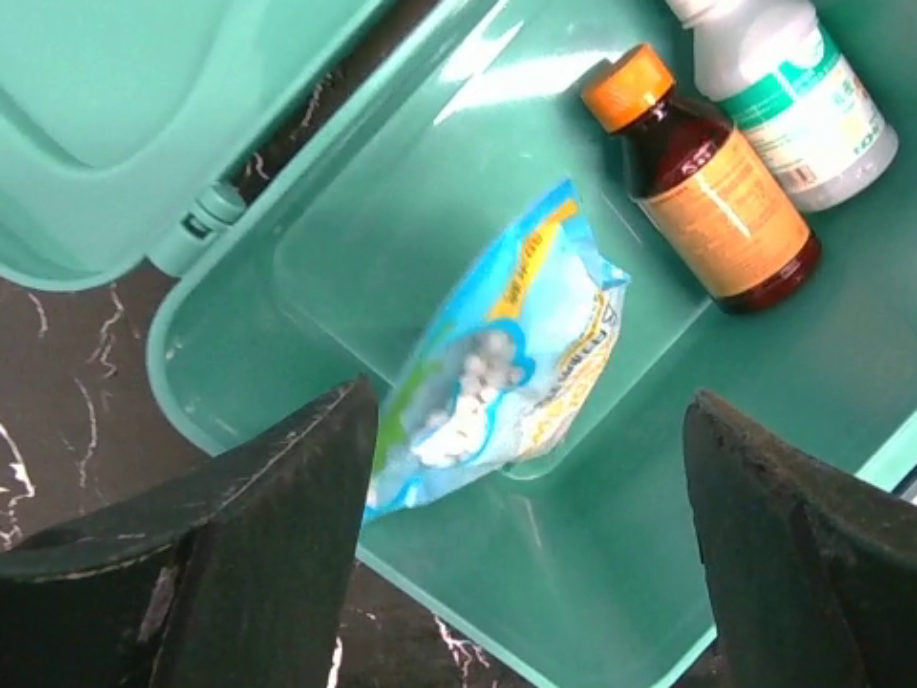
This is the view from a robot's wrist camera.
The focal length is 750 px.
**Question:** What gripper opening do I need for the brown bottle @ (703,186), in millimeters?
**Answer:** 40

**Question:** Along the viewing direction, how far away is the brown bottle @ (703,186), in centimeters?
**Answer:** 24.9

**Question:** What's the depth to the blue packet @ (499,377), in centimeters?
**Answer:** 18.6

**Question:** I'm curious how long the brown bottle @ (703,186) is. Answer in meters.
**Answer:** 0.101

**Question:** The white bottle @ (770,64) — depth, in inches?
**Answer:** 9.6

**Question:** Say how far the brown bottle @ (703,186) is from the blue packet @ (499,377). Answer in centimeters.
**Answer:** 10.7

